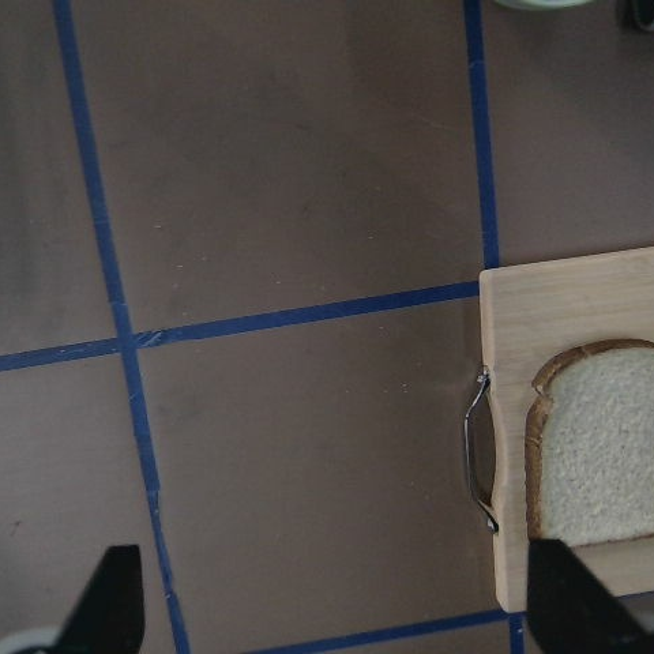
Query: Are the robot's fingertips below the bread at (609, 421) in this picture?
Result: yes
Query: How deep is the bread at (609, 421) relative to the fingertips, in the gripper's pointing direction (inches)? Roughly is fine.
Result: 9
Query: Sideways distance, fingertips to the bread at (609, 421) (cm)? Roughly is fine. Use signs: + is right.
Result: +20
